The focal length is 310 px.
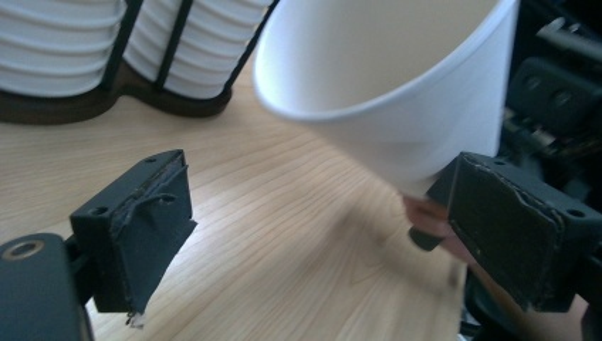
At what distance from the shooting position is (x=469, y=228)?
74 mm

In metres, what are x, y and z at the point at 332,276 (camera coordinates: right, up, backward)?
(0.024, -0.077, -0.223)

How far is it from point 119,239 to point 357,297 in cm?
19.4

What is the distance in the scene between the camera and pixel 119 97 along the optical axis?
0.701ft

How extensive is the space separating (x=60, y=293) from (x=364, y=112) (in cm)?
7.5

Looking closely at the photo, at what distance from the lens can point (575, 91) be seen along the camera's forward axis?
0.545ft

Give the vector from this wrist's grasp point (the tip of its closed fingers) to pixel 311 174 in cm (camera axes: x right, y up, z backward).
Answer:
(0.1, 0.2, -18.4)

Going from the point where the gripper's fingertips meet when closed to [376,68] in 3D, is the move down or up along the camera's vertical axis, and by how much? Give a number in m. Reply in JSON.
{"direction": "up", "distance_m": 0.052}

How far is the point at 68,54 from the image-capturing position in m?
0.156

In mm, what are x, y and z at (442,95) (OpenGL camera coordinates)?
(39, 20, -84)

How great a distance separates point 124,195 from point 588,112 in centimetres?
21.9

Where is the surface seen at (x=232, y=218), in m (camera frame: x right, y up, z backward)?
(-0.045, -0.032, -0.204)

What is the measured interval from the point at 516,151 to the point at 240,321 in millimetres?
177

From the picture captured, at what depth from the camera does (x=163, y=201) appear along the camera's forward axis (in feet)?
0.271

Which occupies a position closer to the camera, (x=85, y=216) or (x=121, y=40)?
(x=85, y=216)

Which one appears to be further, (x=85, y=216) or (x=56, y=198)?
(x=56, y=198)

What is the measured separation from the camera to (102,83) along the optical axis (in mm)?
189

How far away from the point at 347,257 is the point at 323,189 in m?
0.070

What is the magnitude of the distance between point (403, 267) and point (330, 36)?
0.746 ft

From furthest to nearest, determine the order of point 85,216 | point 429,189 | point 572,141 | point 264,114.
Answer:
1. point 264,114
2. point 572,141
3. point 429,189
4. point 85,216

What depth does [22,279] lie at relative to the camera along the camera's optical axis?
0.054m

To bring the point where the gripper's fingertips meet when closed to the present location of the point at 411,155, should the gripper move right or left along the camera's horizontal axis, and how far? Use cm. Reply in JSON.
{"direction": "right", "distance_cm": 2.8}

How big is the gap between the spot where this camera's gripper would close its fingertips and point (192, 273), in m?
0.097

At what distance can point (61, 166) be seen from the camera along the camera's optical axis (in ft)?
0.521

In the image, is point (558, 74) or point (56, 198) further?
point (558, 74)

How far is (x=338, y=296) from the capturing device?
213mm

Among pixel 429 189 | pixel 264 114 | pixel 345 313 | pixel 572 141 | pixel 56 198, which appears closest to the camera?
pixel 429 189
